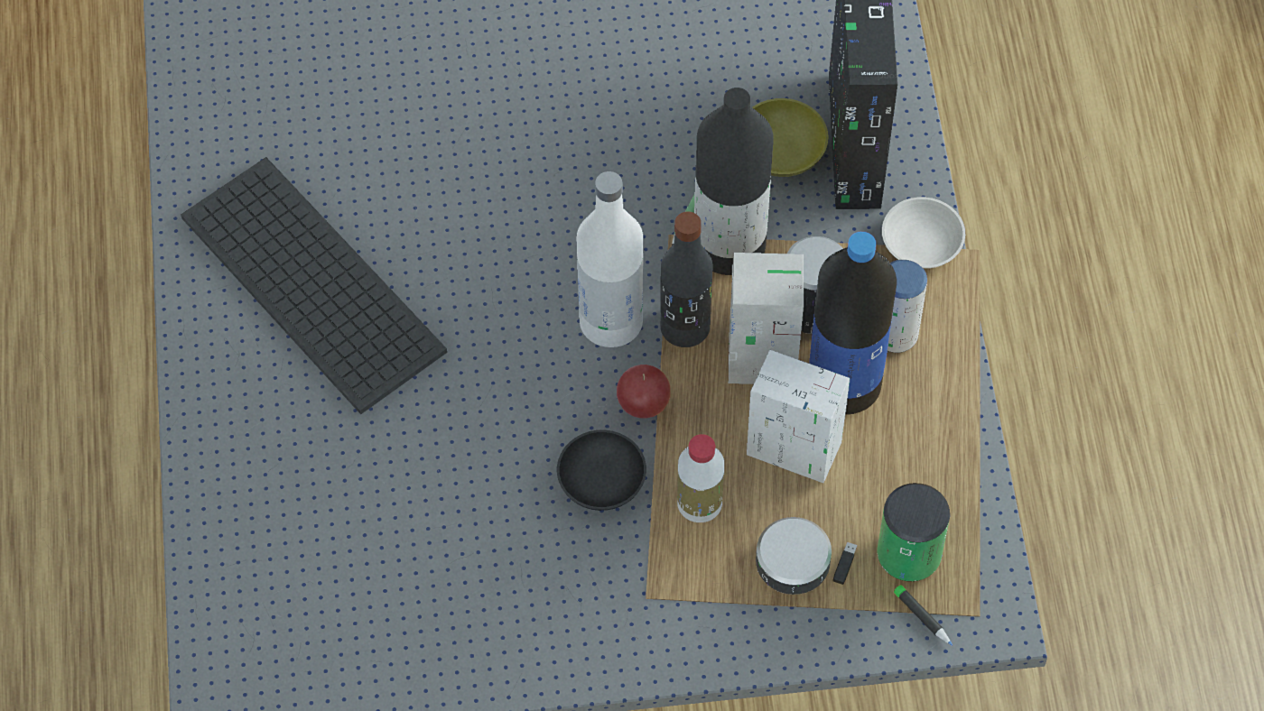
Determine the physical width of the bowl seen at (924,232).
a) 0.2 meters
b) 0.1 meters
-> b
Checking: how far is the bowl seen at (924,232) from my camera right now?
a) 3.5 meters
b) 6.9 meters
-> a
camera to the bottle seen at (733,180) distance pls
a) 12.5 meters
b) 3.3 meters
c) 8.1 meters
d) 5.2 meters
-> b
